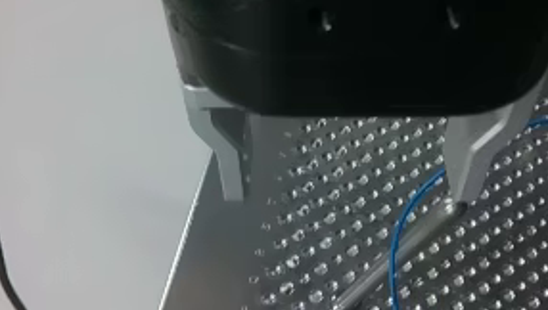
deeper of the slim metal post @ (x=412, y=240) and the point at (x=512, y=255): the point at (x=512, y=255)
direct distance the point at (x=355, y=286)–the slim metal post @ (x=412, y=240): 3.1 inches
distance the point at (x=512, y=255) to the point at (x=25, y=207): 13.5 inches
depth to the point at (x=66, y=75): 17.0 inches
3D distance between the point at (x=66, y=75) and the point at (x=138, y=251): 5.8 inches
the point at (x=10, y=16) depth: 17.7 inches
the point at (x=138, y=251) depth from viewpoint: 14.7 inches
distance camera to the point at (x=355, y=286): 13.7 inches
